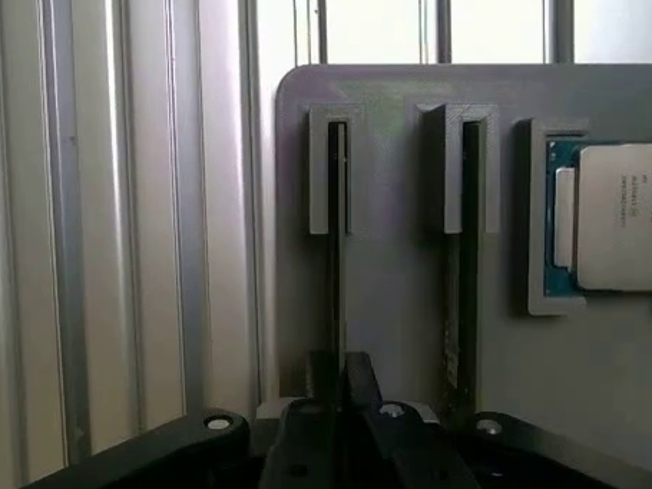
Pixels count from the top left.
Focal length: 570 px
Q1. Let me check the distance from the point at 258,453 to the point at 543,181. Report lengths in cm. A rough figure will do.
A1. around 11 centimeters

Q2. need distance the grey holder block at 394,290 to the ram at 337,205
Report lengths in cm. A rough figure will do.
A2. around 4 centimeters

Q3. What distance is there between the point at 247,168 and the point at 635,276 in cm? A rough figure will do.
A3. around 12 centimeters

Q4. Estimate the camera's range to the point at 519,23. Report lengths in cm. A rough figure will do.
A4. around 18 centimeters

